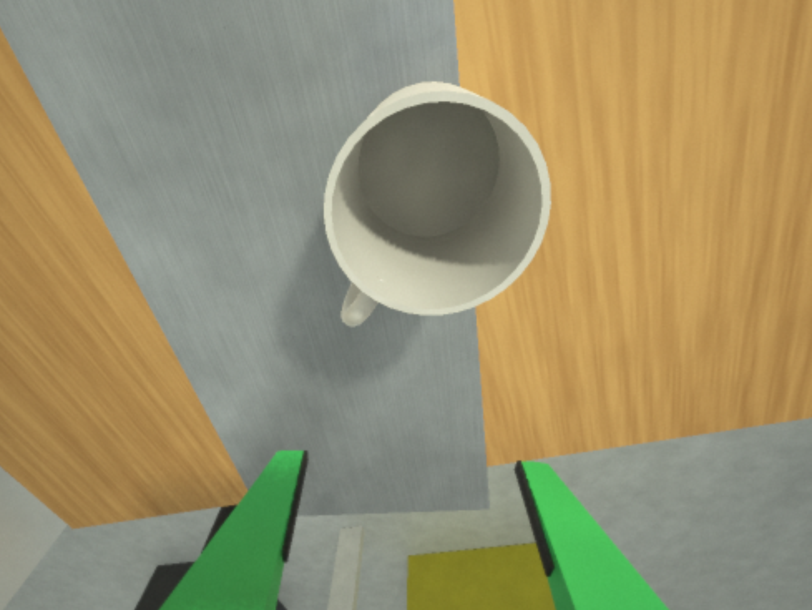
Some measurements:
In the pointing direction, the distance still to close between the jaws and the spot at pixel (215, 406) is 172 millimeters.
The range from the camera to the mug is 239 millimeters.
The separation between the fingertips and the spot at pixel (606, 19) measures 218 millimeters.
